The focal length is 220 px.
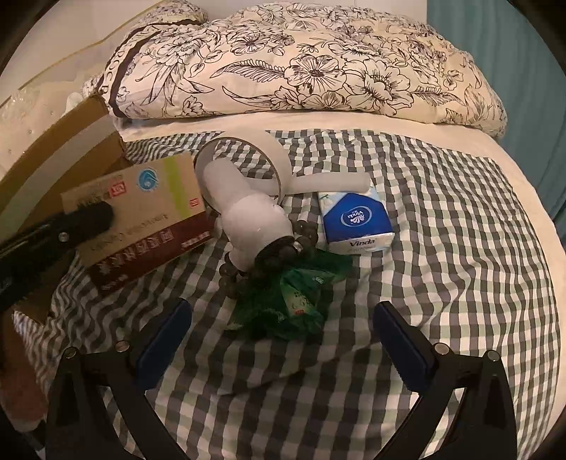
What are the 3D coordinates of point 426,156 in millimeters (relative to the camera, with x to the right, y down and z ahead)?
(182, -103, 219)

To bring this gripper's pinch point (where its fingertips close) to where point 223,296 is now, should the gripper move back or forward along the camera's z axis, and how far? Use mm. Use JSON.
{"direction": "forward", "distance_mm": 24}

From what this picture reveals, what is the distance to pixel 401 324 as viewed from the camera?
80 millimetres

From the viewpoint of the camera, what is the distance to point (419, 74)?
0.863 feet

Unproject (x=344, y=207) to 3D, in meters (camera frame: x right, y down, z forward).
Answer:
(0.049, -0.025, 0.169)

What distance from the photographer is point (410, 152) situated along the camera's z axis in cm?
22.5

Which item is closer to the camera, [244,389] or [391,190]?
[244,389]

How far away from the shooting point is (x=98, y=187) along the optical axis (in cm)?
9.4

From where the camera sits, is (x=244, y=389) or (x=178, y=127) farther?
(x=178, y=127)

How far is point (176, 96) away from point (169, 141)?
107 mm

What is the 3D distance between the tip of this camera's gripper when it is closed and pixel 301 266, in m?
0.02

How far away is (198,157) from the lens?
0.16m

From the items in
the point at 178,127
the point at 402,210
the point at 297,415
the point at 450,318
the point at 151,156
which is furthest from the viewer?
the point at 178,127

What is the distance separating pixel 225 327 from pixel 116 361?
90 millimetres

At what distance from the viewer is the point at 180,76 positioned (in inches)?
11.95

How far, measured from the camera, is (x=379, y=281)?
144 mm

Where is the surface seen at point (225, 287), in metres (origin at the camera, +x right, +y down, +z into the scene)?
(-0.042, 0.037, 0.157)

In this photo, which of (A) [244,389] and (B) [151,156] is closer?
(A) [244,389]

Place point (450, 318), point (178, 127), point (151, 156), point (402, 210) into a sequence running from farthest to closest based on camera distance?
point (178, 127), point (151, 156), point (402, 210), point (450, 318)

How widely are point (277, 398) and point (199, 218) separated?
0.14m

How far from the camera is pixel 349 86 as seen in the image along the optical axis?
0.959 ft

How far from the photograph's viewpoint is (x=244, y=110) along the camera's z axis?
35.2cm

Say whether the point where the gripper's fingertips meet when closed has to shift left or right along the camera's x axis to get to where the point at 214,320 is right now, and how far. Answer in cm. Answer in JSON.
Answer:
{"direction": "left", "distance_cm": 4.9}

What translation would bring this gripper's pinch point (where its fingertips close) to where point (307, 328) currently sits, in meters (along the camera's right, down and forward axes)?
(0.013, 0.014, -0.014)

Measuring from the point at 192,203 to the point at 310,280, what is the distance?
0.331ft

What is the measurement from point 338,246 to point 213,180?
0.11m

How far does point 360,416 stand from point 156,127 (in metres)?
0.60
